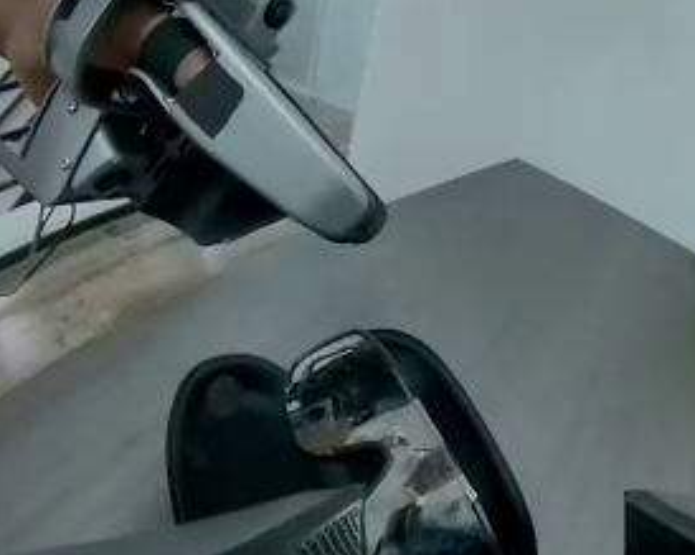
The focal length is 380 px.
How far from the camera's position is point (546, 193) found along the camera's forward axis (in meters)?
0.546

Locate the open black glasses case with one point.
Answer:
(214, 411)

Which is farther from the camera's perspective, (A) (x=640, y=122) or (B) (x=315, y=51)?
(B) (x=315, y=51)

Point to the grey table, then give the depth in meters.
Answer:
(658, 320), 0.322 meters

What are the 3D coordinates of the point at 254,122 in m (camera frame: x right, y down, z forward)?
(-0.033, -0.052, 0.133)

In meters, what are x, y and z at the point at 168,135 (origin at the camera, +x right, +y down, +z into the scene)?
(-0.086, -0.065, 0.182)

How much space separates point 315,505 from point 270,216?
5.23 inches

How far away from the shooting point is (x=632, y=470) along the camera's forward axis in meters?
0.192

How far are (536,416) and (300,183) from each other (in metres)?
0.212

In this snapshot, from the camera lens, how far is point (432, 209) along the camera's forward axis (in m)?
0.442

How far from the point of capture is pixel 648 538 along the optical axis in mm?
51

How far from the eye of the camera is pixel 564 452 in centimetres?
20.7

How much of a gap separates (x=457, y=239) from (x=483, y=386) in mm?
190

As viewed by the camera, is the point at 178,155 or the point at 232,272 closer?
the point at 178,155

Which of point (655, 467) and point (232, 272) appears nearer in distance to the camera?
point (655, 467)

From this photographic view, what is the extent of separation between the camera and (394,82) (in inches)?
31.74

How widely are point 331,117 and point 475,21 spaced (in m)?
2.705

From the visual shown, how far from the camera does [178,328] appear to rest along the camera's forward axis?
269mm

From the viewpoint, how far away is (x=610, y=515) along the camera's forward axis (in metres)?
0.170
